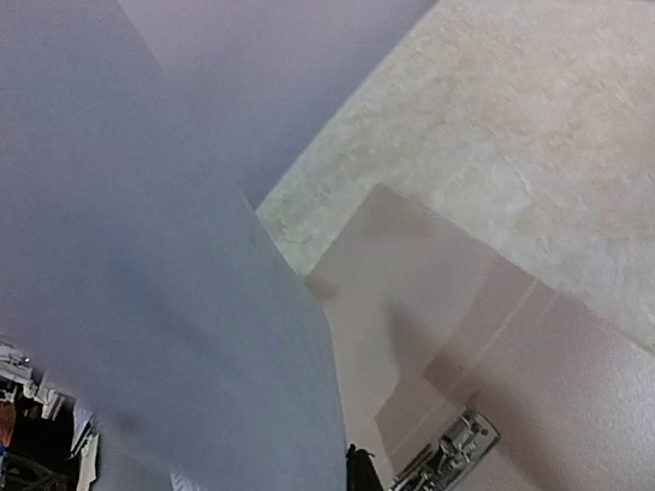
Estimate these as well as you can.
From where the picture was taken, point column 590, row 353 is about 22 centimeters away.
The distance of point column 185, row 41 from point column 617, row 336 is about 64 centimeters.
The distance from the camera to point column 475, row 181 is 37 centimeters.
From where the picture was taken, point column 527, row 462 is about 22 centimeters away.
